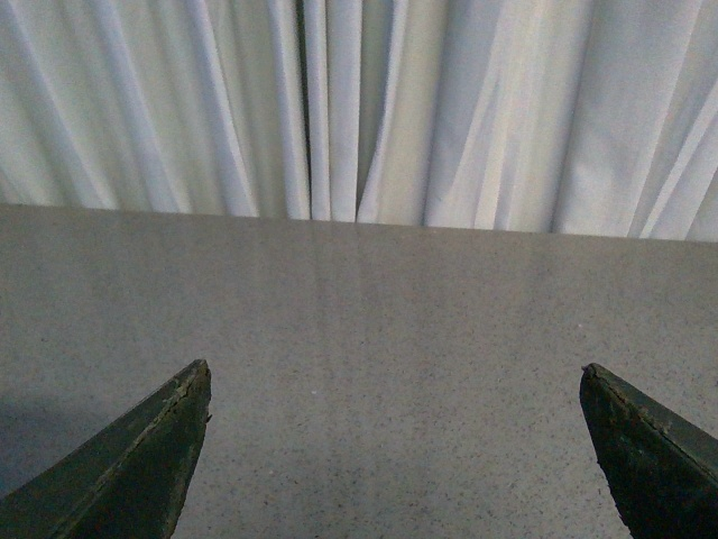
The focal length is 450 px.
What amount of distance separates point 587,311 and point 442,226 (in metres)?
0.237

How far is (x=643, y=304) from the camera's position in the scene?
0.483m

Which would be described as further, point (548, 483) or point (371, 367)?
point (371, 367)

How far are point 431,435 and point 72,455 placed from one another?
1.012ft

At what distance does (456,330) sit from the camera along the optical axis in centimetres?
45.2

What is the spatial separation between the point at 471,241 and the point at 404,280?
0.139 meters

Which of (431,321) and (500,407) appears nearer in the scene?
(500,407)

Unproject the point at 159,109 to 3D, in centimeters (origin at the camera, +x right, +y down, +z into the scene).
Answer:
(-29.1, -24.2, 64.8)

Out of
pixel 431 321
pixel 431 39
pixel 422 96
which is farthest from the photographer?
pixel 422 96

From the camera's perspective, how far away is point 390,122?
57.4cm

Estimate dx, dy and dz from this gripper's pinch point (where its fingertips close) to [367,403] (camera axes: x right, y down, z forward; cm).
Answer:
(-0.1, 8.5, 27.3)

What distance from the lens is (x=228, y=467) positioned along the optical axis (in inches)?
12.75

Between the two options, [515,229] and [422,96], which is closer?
[422,96]

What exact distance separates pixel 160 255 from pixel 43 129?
318mm

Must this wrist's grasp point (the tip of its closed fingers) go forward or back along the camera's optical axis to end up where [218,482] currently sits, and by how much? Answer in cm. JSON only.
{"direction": "forward", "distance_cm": 21.3}

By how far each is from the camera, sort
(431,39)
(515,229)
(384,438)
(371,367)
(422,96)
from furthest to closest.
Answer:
(515,229), (422,96), (431,39), (371,367), (384,438)

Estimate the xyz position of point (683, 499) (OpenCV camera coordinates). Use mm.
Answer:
(52, 36, 71)

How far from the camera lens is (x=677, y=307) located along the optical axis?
478 mm

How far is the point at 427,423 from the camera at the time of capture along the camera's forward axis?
35.4 cm

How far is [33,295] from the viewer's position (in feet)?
1.735

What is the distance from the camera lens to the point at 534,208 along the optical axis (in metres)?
0.628

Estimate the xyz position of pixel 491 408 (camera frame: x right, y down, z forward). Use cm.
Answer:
(10.9, 11.0, 36.6)

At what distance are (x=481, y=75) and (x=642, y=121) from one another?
7.49 inches

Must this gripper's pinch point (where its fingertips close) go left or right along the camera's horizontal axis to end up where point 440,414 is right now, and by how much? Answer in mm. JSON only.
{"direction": "right", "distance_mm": 58}

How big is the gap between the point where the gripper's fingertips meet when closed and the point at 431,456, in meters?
0.259

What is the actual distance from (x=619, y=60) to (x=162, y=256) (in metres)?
0.602

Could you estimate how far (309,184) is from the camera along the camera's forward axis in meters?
0.660
